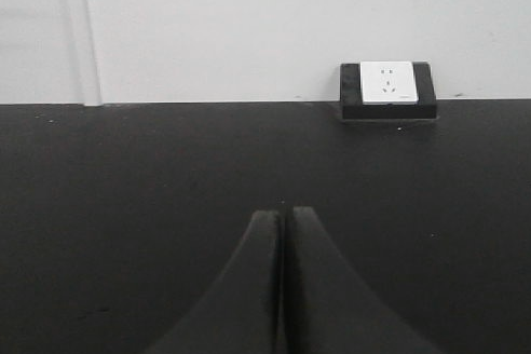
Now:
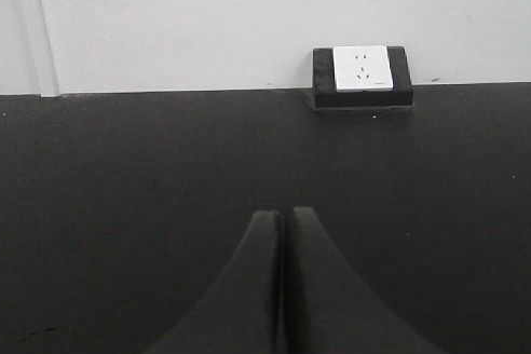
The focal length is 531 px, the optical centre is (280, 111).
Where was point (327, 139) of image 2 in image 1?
[353, 149]
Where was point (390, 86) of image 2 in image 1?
[414, 100]
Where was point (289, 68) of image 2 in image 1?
[317, 82]
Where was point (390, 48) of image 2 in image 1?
[415, 63]
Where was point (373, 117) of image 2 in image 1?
[399, 128]
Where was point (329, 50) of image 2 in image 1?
[356, 65]
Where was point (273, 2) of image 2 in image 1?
[303, 19]
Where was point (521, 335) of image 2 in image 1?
out of view
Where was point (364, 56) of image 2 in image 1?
[390, 71]
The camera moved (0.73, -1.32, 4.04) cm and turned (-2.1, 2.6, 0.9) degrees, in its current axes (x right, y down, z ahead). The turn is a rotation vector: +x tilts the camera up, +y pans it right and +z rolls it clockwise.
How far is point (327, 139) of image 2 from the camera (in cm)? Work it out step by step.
In image 1: (353, 149)
Lens distortion: small
Without the rotation = (353, 149) rotated by (2.1, -2.6, -0.9) degrees = (329, 128)
Parallax in y = 128 - 139 = -11 px
Pixels from centre = 128 - 111 = 17 px
Depth = (focal length · move down - pixels from centre · move ahead) / parallax = (531 · (-1.32) - 17 · 4.04) / (-11) = (-700.92 - 68.68) / (-11) = -769.6 / (-11) = 70.0 cm
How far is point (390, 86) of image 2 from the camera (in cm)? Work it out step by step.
In image 1: (414, 100)
Lens distortion: small
Without the rotation = (414, 100) rotated by (2.1, -2.6, -0.9) degrees = (388, 79)
Parallax in y = 79 - 86 = -7 px, too small to triangulate
Estimated depth ≈ 79.2 cm
